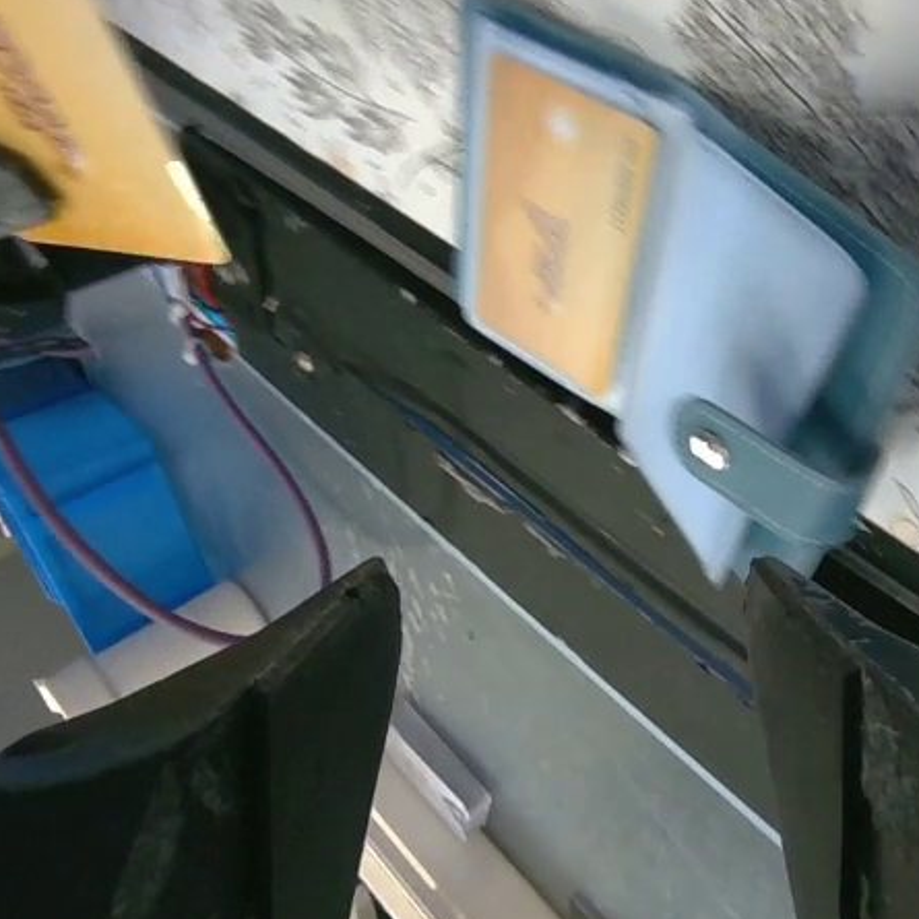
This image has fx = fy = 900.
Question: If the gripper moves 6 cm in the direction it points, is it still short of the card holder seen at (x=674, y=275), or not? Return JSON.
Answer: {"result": true}

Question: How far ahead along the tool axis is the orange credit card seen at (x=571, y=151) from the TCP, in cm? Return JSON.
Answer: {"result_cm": 12.3}

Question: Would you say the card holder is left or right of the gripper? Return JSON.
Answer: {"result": "right"}

